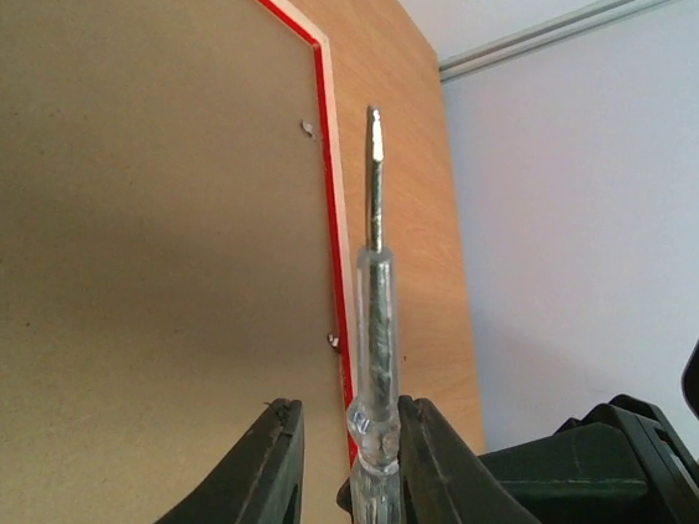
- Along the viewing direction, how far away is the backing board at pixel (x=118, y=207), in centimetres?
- 23.7 centimetres
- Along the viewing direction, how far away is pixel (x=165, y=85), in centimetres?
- 27.7 centimetres
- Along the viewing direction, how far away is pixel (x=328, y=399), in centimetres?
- 36.3 centimetres
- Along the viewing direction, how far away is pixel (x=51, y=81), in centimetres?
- 21.8 centimetres
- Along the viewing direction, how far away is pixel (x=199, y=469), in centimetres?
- 25.3 centimetres
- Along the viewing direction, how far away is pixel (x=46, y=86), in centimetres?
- 21.6 centimetres
